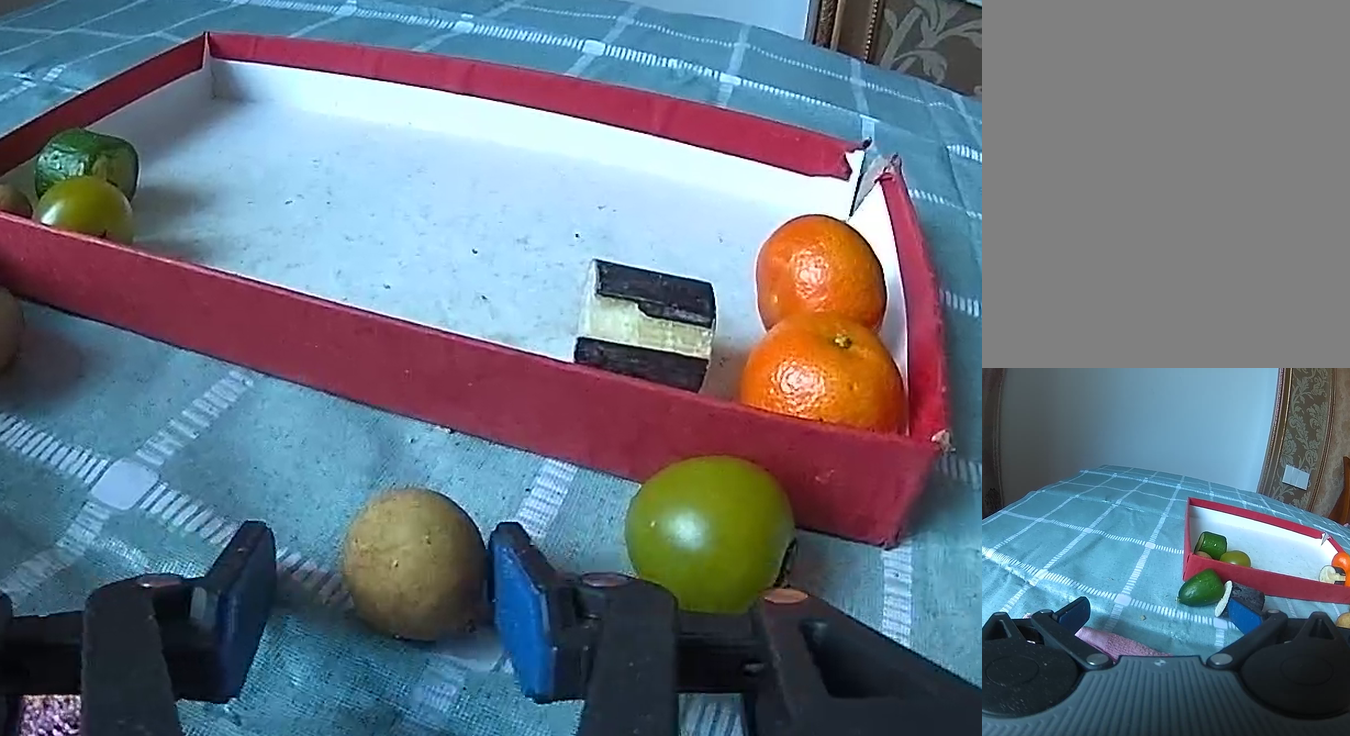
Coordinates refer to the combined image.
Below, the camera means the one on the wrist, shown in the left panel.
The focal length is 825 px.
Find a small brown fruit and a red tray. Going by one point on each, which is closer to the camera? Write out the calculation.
Small brown fruit: at (414, 565), depth ≈ 14.7 cm
Red tray: at (390, 350), depth ≈ 19.6 cm
Depths: 14.7 < 19.6
Closer: small brown fruit
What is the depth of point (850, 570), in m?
0.167
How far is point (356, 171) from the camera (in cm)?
32.0
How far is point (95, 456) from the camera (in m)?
0.197
